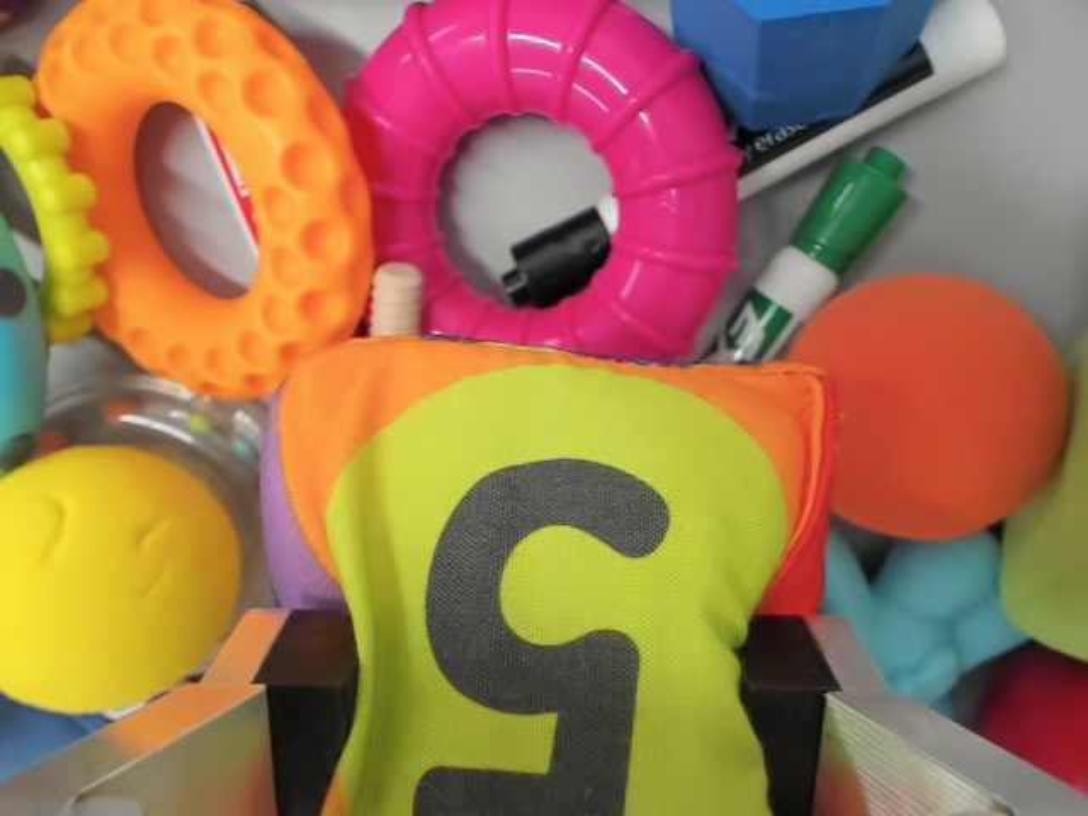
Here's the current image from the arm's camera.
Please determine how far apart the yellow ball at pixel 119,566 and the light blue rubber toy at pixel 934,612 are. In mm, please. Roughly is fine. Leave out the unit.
187
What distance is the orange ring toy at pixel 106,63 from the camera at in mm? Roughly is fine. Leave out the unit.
176
